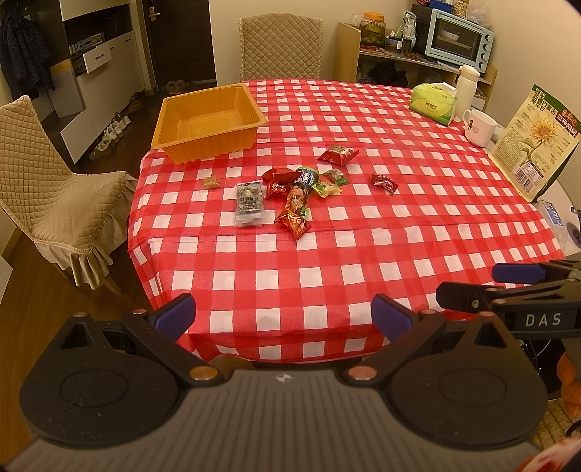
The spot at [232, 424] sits 4.3 cm from the camera.
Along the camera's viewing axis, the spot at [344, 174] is 46.3 cm out.
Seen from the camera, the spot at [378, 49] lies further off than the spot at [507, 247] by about 73.1 cm.
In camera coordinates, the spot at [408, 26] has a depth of 109.9 cm.
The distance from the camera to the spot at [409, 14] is 105.7 cm.
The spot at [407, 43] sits 111.4 cm from the camera.
